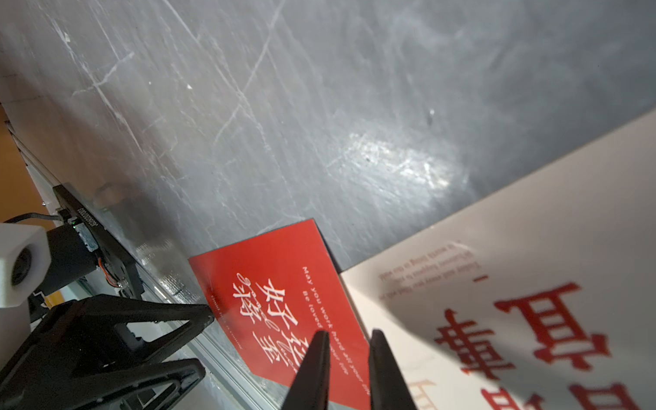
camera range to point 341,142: 88 mm.
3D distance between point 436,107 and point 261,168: 76 mm.
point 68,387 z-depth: 169 mm.
